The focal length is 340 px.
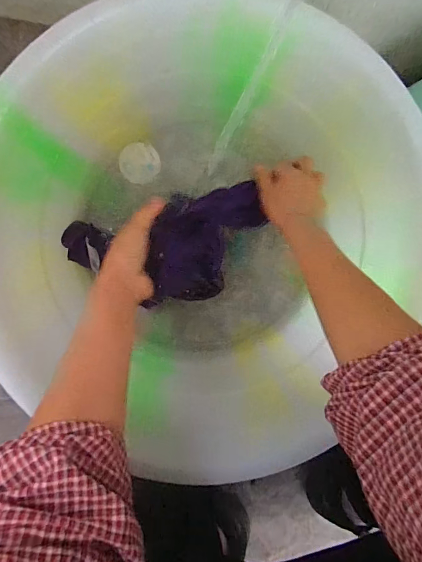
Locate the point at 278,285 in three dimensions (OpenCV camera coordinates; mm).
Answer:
(110, 4, 559)

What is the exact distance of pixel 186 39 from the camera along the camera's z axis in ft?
1.259

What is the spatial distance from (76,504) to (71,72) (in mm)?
409

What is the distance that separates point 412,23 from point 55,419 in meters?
0.567

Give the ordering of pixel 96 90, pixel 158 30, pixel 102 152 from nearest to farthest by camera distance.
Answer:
pixel 158 30 → pixel 96 90 → pixel 102 152

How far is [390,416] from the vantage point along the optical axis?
0.247m

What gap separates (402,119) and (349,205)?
142 mm

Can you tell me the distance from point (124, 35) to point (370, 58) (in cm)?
27.8

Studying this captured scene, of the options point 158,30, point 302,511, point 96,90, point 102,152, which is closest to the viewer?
point 158,30

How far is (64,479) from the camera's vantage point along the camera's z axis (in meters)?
0.242

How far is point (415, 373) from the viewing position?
241mm

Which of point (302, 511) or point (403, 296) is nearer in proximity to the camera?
point (403, 296)

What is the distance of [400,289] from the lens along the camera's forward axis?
439 mm

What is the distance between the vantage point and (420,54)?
436 mm

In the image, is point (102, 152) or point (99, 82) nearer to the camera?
point (99, 82)

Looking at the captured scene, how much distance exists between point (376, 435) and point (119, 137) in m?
0.465

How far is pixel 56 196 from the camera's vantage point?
1.460 feet

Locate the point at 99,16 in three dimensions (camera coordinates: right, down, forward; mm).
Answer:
(-116, -276, 325)

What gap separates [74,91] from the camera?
384 mm

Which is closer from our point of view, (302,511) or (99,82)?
(99,82)

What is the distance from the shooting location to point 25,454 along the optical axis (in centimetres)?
24.7

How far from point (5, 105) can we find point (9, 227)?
5.00 inches

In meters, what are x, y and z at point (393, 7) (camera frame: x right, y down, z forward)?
(0.209, -0.314, 0.358)
